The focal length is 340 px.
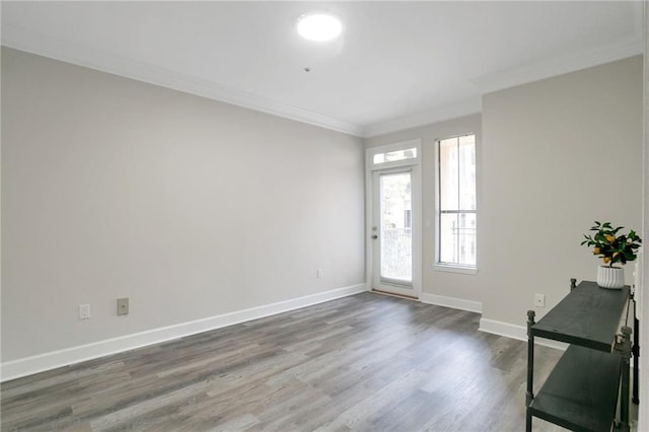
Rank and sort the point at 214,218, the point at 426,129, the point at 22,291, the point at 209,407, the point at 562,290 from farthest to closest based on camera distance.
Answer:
the point at 426,129
the point at 214,218
the point at 562,290
the point at 22,291
the point at 209,407

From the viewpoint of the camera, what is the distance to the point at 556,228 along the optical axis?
3.19 meters

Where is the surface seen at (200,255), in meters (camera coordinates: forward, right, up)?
(3.65, -1.34, -0.42)

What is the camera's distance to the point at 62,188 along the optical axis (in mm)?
2850

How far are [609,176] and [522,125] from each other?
88cm

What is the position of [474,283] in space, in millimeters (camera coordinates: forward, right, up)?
(4332, 1914, -863)

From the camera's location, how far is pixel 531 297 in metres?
3.34

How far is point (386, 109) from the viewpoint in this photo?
457cm

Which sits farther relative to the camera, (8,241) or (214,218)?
(214,218)

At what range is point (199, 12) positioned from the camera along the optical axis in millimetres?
2412

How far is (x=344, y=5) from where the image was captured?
233 centimetres

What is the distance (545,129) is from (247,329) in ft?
12.0

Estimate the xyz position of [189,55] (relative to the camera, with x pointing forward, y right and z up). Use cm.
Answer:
(303, -121, 144)

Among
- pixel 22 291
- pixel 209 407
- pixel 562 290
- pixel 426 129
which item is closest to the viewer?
pixel 209 407

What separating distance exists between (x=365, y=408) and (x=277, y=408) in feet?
1.88

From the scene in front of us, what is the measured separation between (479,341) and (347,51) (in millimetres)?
2997

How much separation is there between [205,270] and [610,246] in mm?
3541

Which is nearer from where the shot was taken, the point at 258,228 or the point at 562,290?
the point at 562,290

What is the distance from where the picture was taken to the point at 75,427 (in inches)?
80.1

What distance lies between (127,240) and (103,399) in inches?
53.9

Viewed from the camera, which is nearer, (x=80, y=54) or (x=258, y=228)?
(x=80, y=54)

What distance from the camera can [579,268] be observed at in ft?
10.1

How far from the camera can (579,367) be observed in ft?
6.50
